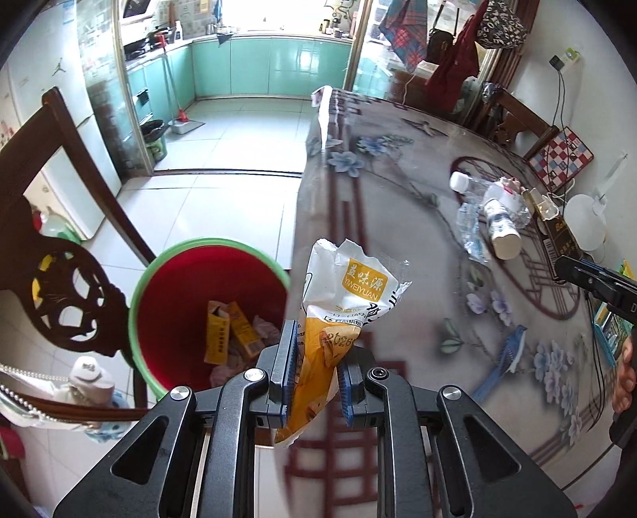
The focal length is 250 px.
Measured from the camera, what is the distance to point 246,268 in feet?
1.223

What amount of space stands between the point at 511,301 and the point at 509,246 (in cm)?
7.9

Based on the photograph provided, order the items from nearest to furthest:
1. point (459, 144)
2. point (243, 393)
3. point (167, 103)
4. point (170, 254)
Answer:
point (243, 393) < point (170, 254) < point (459, 144) < point (167, 103)

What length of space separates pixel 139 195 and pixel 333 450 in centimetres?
164.9

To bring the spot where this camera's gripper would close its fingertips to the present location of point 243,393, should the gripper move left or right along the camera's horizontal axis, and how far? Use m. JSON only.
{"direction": "left", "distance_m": 0.023}

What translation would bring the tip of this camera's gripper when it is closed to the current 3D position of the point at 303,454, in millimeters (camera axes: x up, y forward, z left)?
(-120, 22, 8)

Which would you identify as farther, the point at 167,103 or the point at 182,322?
the point at 167,103

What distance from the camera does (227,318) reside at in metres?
0.412

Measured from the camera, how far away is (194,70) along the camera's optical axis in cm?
171.0

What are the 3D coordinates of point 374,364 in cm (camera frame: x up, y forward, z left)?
(-4.0, 8.7, -2.4)

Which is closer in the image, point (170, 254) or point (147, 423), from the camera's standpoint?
point (147, 423)

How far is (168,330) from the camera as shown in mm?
344

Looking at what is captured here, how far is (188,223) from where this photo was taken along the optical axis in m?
1.154

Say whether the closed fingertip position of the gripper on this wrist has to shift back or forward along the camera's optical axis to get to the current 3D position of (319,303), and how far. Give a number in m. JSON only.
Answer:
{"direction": "back", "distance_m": 0.030}

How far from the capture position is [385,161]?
0.370 meters

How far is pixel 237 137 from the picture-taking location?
63.80 inches

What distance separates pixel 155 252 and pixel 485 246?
128.0 cm

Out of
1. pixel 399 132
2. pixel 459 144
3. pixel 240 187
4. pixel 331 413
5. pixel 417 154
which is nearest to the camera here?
pixel 331 413

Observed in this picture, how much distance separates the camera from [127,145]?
1.118 m

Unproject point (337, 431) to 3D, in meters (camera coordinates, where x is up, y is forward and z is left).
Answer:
(-0.139, 0.165, -0.019)

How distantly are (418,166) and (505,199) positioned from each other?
16.7cm

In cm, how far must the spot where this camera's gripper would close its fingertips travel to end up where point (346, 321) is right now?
4.0

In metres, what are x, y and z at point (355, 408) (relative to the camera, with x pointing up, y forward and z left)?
(-0.046, 0.067, -0.013)

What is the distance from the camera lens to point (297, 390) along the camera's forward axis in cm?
8.7

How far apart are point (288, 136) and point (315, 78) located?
950 millimetres

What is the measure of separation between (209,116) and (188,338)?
7.110 feet

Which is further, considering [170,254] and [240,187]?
[240,187]
